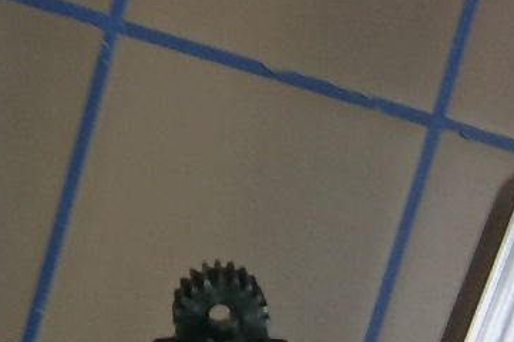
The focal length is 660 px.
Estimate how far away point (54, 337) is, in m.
0.470
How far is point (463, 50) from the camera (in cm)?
47.2
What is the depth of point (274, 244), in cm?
47.6
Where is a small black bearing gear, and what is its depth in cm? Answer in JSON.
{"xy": [219, 305], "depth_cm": 15.4}
